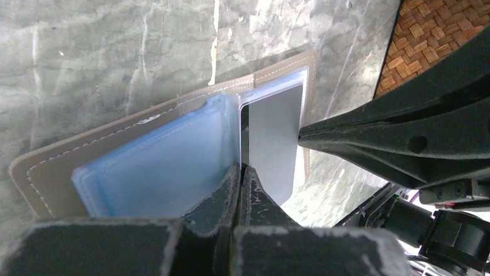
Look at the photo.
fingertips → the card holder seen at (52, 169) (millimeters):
86
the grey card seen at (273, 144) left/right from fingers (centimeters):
1.7 to the right
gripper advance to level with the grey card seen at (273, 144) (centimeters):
2.5
